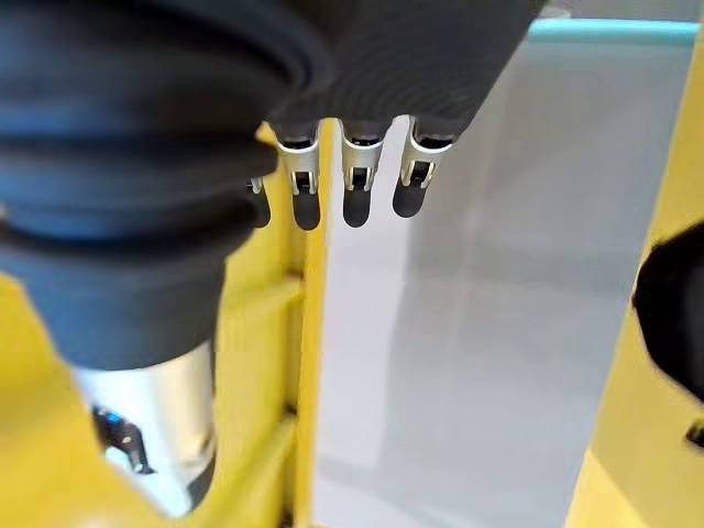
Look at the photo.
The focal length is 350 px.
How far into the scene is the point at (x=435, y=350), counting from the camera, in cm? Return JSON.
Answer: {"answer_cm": 83.4}
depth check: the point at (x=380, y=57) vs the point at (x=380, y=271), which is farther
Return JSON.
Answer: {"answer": "point at (x=380, y=271)"}
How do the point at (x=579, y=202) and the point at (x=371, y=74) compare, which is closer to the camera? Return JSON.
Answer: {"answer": "point at (x=371, y=74)"}
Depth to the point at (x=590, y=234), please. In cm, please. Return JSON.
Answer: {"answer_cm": 67.9}
